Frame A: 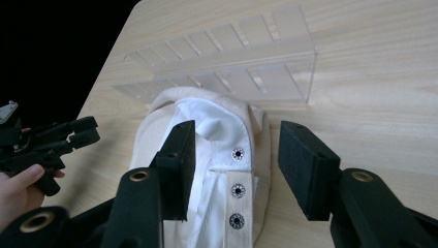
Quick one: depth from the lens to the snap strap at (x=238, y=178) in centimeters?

15.1 centimetres

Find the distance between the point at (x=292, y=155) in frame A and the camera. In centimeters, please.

9.0 centimetres

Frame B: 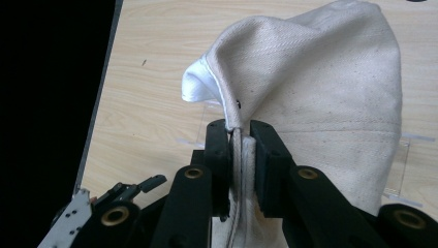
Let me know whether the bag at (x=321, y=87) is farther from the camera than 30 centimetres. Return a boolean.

false

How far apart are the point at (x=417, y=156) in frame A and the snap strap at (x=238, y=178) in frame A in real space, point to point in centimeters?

13.7 centimetres

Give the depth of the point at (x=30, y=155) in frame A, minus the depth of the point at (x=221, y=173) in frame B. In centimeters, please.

23.4 centimetres

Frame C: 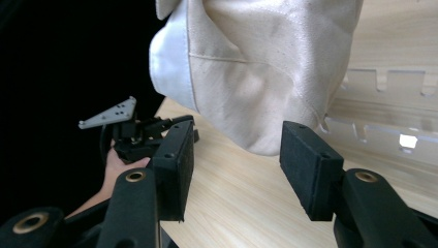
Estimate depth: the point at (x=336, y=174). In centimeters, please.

7.2 centimetres

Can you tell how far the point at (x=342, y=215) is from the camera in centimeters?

7.0 centimetres

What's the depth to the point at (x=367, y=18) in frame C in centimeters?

33.9 centimetres

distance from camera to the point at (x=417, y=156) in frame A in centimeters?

16.7 centimetres

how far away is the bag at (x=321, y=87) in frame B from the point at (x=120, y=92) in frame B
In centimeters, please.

44.2 centimetres

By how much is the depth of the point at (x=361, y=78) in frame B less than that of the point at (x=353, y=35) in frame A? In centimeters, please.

7.6 centimetres

